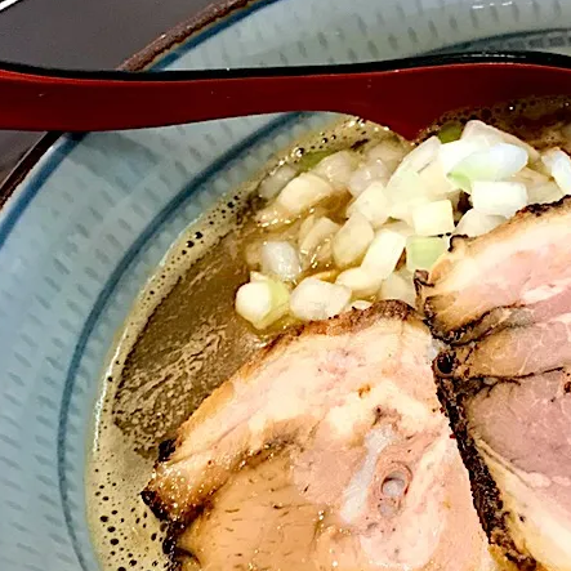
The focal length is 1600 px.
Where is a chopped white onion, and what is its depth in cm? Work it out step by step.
Location: (490, 164)
Opposite edges: (450, 177), (526, 154)
Size in the image = sqrt((526 - 450)^2 + (177 - 154)^2) = 79 px
Real size ≈ 1.7 cm
Distance = focal length * real size / size in the image = 1600 * 1.7 / 79 = 34.4 cm
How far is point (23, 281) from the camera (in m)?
0.33
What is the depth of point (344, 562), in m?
0.30
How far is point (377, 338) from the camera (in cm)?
32.3
